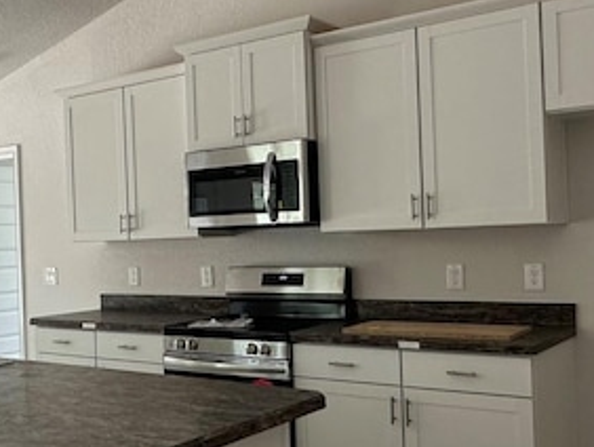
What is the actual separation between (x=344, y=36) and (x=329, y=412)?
5.38 feet

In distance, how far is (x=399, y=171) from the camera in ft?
11.1

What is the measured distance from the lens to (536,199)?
10.2 feet

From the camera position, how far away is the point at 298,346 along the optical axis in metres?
3.35

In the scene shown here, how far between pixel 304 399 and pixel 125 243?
9.51ft

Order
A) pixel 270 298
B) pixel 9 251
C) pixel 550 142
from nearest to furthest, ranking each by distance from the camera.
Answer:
pixel 550 142 < pixel 270 298 < pixel 9 251

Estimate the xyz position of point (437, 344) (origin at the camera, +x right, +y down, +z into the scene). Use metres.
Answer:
(0.53, 0.47, 3.05)

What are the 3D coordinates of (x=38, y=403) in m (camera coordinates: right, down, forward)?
(-0.69, 0.48, 2.01)

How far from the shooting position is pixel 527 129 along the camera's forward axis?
3.12m

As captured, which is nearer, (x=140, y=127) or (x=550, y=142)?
(x=550, y=142)

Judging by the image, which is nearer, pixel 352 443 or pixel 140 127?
pixel 352 443

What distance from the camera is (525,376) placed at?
9.53 feet

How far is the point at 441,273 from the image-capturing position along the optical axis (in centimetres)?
364

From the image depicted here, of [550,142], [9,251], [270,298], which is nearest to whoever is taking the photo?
[550,142]

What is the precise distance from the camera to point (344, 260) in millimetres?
3890

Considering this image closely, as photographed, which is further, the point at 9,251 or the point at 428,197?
the point at 9,251

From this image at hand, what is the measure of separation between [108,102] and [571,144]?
2417 millimetres

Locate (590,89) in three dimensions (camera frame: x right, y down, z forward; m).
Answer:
(1.07, -0.49, 3.01)

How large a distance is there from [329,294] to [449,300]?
582mm

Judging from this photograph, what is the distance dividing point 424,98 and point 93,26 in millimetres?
2447

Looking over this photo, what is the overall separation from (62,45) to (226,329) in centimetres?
247

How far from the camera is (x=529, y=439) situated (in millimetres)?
2911

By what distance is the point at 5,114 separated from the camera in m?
5.27
